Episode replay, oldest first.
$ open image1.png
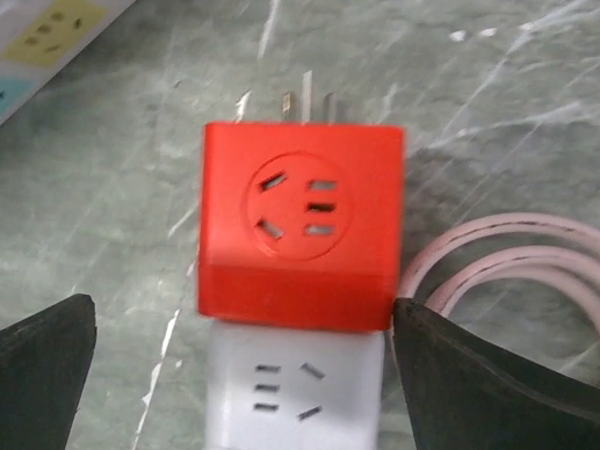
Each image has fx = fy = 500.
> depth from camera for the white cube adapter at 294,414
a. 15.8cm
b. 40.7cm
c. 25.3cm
a
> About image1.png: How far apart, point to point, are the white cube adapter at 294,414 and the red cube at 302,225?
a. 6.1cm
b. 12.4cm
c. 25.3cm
a
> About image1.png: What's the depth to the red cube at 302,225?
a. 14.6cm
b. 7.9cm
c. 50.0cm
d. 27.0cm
a
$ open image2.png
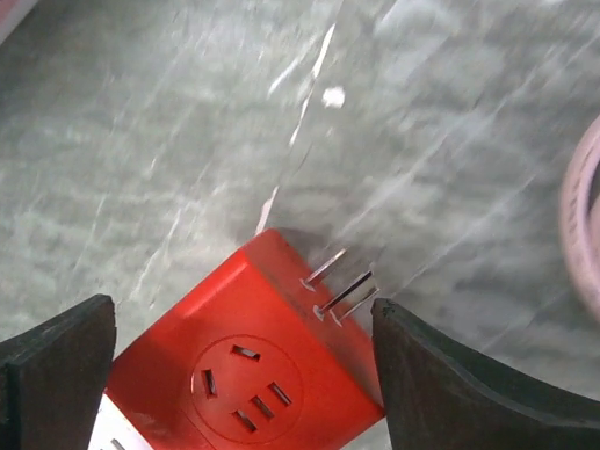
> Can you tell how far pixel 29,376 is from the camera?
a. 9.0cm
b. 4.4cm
a
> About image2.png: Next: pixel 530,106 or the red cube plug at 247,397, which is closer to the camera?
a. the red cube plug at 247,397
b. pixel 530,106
a
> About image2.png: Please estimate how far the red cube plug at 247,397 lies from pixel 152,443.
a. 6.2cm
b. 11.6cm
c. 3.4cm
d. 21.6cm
c
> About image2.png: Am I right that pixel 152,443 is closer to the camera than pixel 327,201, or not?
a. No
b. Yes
b
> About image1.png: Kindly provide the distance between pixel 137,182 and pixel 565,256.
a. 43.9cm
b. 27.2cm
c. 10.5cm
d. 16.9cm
d
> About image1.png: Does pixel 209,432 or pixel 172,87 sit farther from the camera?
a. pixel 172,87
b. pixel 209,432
a
